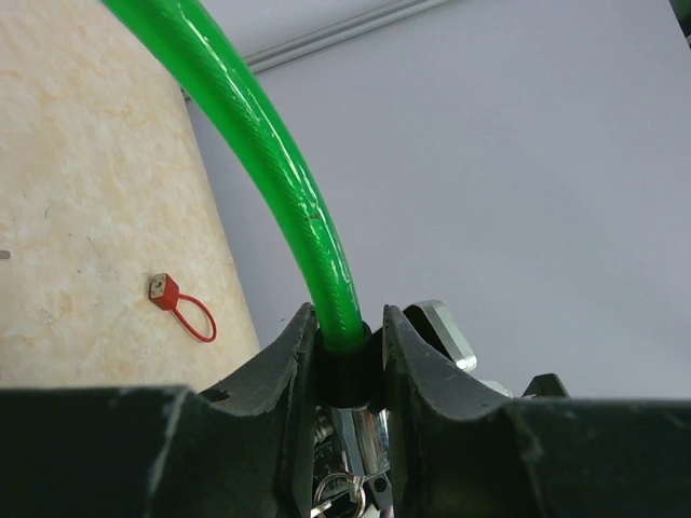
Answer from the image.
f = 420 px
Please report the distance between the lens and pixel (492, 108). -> 31 inches
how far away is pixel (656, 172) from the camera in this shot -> 30 inches
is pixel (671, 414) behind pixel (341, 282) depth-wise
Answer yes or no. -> No
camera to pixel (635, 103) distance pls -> 30 inches
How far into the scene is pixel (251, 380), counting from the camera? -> 3 inches
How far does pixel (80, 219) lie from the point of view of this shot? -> 16 inches
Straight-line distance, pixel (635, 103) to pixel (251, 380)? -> 36 inches
